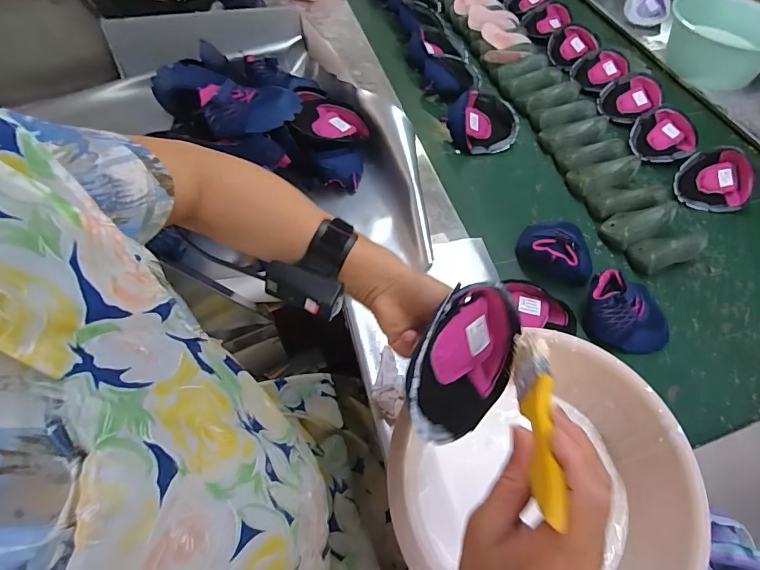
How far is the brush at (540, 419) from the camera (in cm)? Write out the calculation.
Opposite edges: (525, 332), (556, 531)
Physical span parallel to the image plane ≈ 13.1 cm
Apparent span = √((556 − 525)² + (531 − 332)²) = 201 px
Focal length ≈ 420 px
Distance from the camera = focal length × physical span ÷ apparent span = 420 × 13.1 ÷ 201 = 27.4 cm
